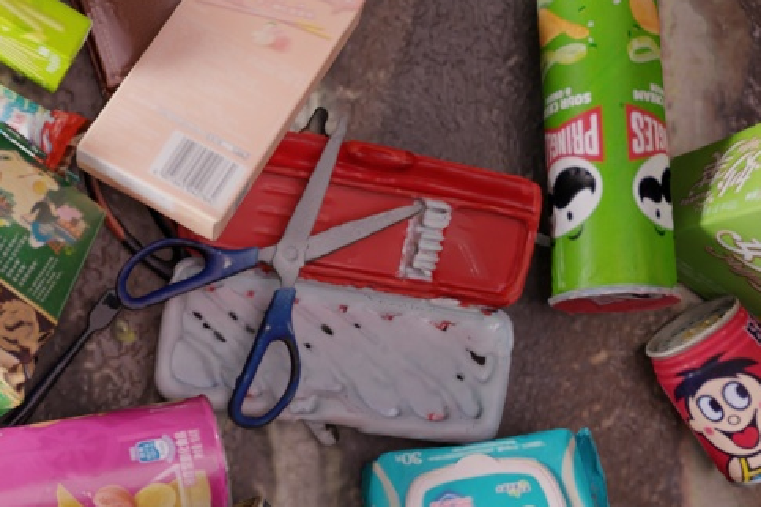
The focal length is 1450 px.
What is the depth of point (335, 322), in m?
0.771
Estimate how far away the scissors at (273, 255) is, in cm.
75.5
